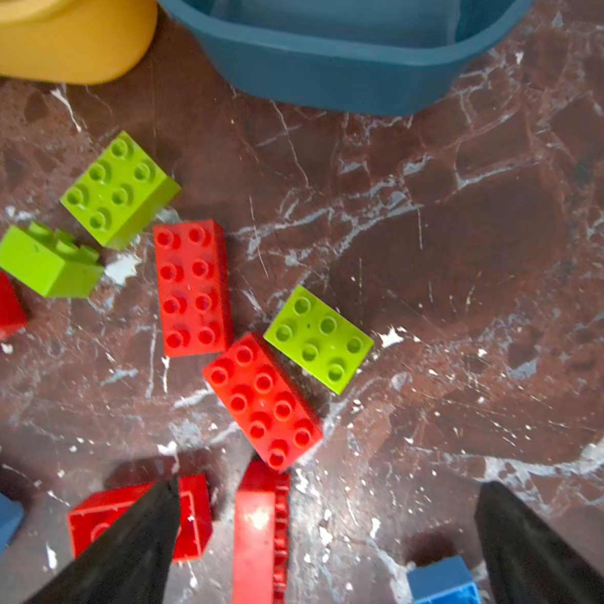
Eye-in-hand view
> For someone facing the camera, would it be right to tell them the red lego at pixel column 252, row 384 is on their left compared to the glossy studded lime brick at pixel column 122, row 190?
Yes.
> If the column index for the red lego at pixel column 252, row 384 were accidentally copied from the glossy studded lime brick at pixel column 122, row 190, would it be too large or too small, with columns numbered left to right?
Too small.
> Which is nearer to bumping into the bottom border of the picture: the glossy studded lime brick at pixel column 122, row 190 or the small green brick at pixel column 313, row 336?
The small green brick.
